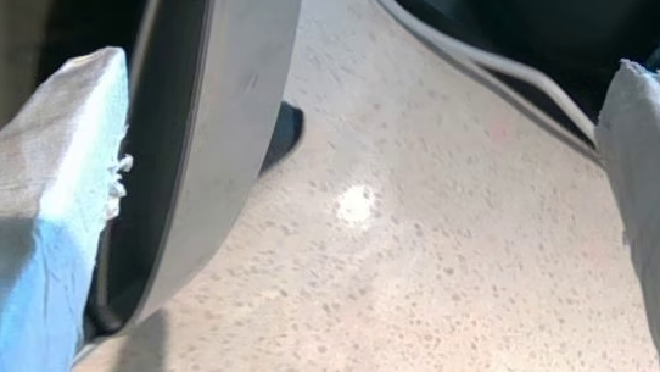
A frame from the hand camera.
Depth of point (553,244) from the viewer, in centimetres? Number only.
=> 45.4
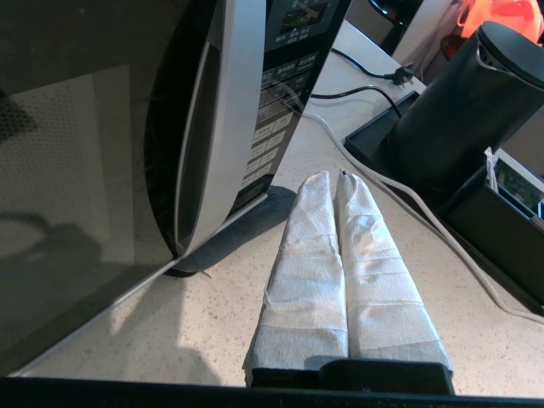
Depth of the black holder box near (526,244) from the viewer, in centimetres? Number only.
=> 42.1
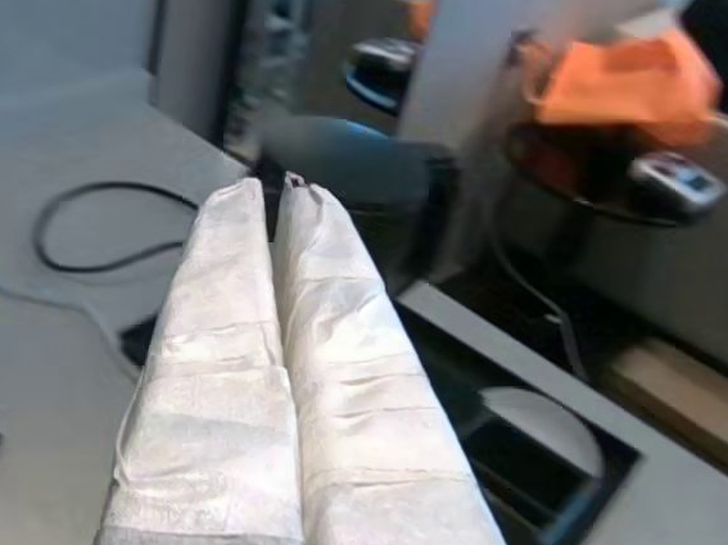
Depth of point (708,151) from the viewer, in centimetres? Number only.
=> 185.6
